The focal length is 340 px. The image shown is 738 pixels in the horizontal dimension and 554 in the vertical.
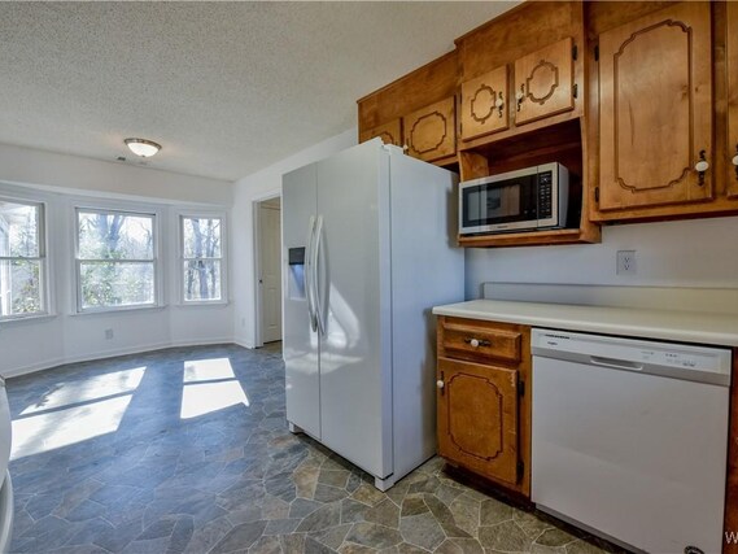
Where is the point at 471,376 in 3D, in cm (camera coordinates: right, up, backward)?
(52, -51, -173)

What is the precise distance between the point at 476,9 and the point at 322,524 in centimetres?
266

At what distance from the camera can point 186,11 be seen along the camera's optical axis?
5.79 ft

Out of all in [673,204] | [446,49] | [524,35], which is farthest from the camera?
[446,49]

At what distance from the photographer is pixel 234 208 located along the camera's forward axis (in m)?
5.27

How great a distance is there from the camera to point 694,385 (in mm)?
1143

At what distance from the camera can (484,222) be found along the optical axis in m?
1.93

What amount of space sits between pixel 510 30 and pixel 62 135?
4062 mm

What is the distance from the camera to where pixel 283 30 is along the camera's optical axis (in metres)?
1.91

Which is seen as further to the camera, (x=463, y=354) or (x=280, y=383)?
(x=280, y=383)

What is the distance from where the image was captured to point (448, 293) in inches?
85.5

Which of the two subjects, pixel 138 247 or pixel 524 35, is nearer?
pixel 524 35

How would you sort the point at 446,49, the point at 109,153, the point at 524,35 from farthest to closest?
the point at 109,153, the point at 446,49, the point at 524,35

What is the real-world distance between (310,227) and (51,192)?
3.97 m

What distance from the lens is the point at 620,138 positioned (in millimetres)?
1512

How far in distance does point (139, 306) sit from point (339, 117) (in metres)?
3.88

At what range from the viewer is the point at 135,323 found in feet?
15.6

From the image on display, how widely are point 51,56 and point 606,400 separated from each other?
11.5 ft

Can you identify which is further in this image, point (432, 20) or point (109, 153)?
point (109, 153)

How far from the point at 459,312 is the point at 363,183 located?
2.72ft

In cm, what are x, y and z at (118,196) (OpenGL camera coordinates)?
(-320, 103, -438)

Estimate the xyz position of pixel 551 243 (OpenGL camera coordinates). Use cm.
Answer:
(101, 19, -188)

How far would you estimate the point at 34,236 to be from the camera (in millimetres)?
3975
